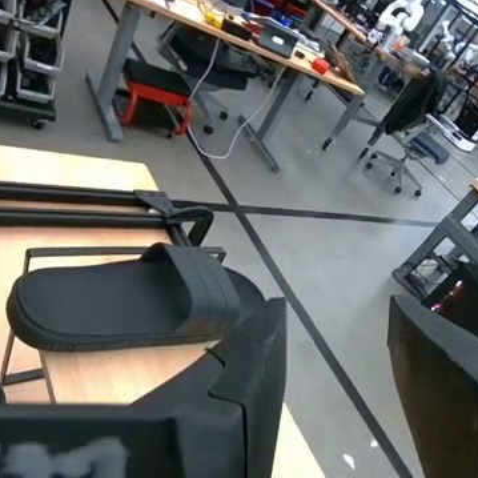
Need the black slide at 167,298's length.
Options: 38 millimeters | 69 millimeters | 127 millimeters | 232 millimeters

232 millimeters

